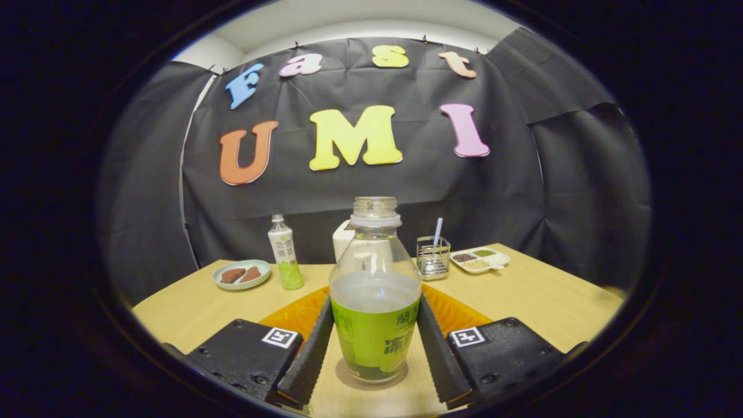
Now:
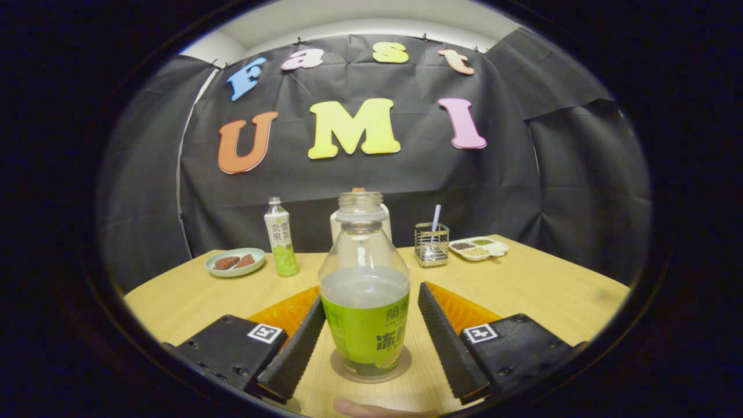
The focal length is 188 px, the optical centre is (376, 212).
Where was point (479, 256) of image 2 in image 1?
[479, 269]
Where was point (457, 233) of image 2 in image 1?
[459, 245]
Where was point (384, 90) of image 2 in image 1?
[385, 97]
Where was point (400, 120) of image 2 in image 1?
[401, 128]
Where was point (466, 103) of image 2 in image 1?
[469, 109]
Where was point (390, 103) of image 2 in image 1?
[391, 110]
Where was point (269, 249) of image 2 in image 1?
[274, 263]
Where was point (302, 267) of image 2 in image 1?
[306, 280]
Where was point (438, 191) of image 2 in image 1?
[441, 201]
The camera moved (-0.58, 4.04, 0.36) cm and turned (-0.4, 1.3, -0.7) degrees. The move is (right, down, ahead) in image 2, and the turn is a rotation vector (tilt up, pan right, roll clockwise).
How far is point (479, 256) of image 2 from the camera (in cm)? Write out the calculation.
Same point in image 1: (479, 269)
Lens distortion: too large to triangulate
Depth ≈ 41.5 cm
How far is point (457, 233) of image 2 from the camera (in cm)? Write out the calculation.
Same point in image 1: (459, 245)
Lens distortion: small
With the camera's turn undone = (459, 245) rotated by (0.4, -1.3, 0.7) degrees = (453, 244)
Parallax in y = 244 - 233 = 11 px
Pixels from centre = 244 - 212 = 32 px
Depth = (focal length × move down - pixels from centre × move ahead) / parallax = (188 × 4.04 - 32 × 0.36) / 11 = (759.52 - 11.52) / 11 = 748 / 11 = 68.0 cm
